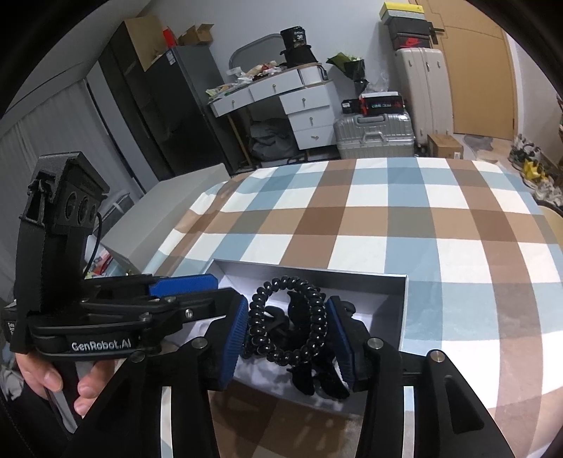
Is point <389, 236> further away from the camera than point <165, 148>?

No

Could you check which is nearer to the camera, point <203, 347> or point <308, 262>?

That would be point <203, 347>.

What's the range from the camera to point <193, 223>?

Its depth is about 44.5 centimetres.

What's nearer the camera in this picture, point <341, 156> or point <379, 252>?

Looks like point <379, 252>.

